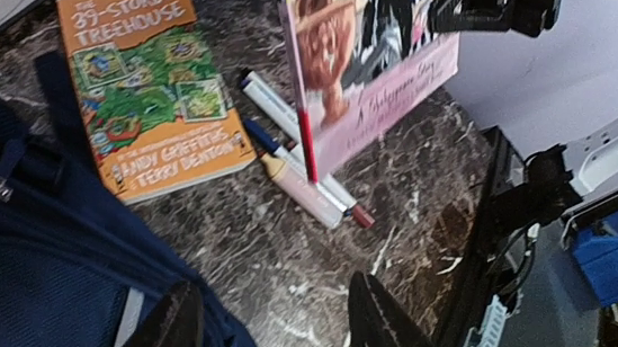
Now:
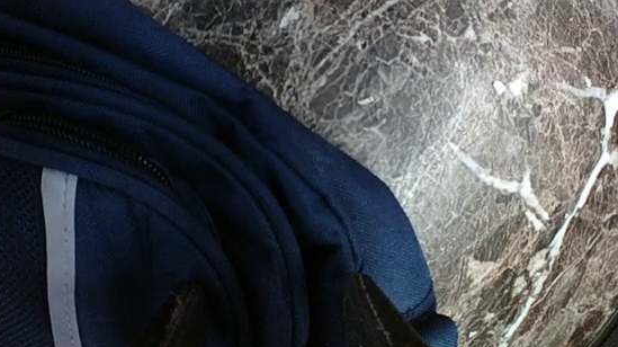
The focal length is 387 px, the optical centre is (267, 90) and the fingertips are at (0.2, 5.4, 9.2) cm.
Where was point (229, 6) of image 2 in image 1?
[176, 242]
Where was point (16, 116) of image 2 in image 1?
[115, 266]
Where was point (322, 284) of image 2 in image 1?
out of view
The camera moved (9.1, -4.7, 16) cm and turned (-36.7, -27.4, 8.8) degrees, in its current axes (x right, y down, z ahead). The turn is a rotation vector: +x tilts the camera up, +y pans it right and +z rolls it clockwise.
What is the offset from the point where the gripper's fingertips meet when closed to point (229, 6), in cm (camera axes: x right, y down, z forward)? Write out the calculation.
In image 1: (176, 242)
Lens distortion: too large to triangulate
Depth by eye ≈ 13.4 cm
Right of the camera = (x − centre x) × depth / focal length = (229 − 267) × 13.4 / 387 = -1.3 cm
Down from the camera = (y − centre y) × depth / focal length = (6 − 90) × 13.4 / 387 = -2.9 cm
From the fingertips = (right, down, depth) − fingertips = (-1.3, -2.9, 13.4) − (0.2, 5.4, 9.2) = (-1.5, -8.3, 4.2) cm
Between the fingers? no
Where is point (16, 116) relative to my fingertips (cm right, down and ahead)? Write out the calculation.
In image 1: (115, 266)
Lens distortion: noticeable, but triangulation still works here
Corrected for the turn = (115, 266) rotated by (36.7, 27.4, -8.8) degrees = (323, 5)
Disparity in x = 323 − 16 = 307 px
Pixels from centre = 323 − 267 = 56 px
Depth = (focal length × move right − pixels from centre × move ahead) / disparity = (387 × 9.1 − 56 × 16) / 307 = (3521.7 − 896) / 307 = 2625.7 / 307 = 8.6 cm
Right of the camera ≈ -6.6 cm
Down from the camera ≈ 0.7 cm
From the fingertips = (right, down, depth) − fingertips = (-6.6, 0.7, 8.6) − (0.2, 5.4, 9.2) = (-6.8, -4.7, -0.6) cm
Between the fingers? no
